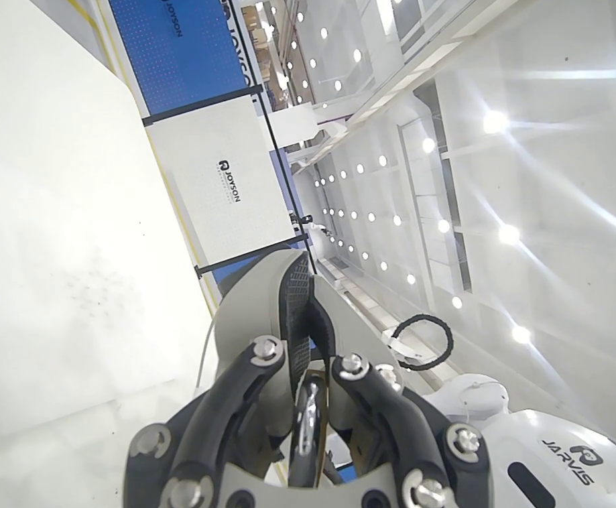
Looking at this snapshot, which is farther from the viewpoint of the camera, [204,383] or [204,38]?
[204,38]

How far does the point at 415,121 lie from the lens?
5336 mm

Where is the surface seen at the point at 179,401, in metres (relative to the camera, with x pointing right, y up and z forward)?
(-0.178, -0.203, 0.426)

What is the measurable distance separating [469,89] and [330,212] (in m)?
3.714

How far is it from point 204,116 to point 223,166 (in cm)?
47.3

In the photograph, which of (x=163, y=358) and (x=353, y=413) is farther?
(x=163, y=358)

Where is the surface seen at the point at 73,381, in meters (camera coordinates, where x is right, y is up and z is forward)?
(-0.189, -0.101, 0.245)

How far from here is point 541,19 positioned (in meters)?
3.215

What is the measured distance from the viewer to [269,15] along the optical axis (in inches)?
262.28

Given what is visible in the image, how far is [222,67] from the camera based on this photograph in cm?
308.4

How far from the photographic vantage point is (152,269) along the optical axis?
0.487m

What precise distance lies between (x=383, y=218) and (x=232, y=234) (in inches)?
170.10

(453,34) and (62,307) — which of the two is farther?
(453,34)

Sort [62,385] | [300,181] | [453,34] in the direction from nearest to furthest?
[62,385]
[453,34]
[300,181]

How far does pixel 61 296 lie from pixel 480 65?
500.9 centimetres

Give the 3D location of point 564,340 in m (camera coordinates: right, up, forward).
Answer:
(3.354, -1.109, 3.888)

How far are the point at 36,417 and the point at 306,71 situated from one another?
8052 mm

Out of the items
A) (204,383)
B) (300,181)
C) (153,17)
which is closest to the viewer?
(204,383)

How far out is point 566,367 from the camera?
395.1 centimetres

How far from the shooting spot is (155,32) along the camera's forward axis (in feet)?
9.730

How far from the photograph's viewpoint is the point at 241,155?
3221 mm

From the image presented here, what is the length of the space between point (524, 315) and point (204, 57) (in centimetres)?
500.2

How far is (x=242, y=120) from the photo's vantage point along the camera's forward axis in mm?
3174
